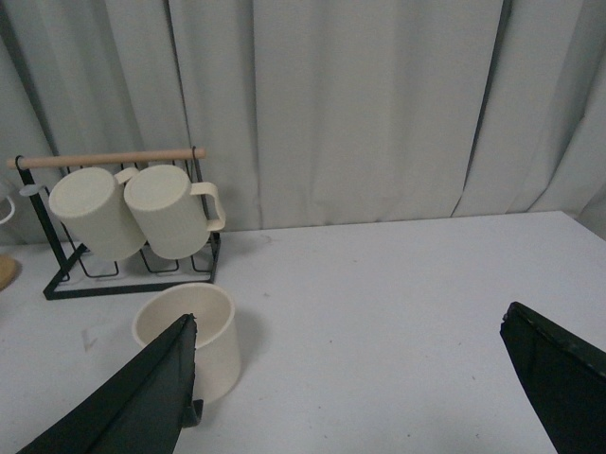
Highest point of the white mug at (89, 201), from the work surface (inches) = 6.7
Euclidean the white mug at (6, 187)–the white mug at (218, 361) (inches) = 17.5
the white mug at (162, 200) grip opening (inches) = 3.9
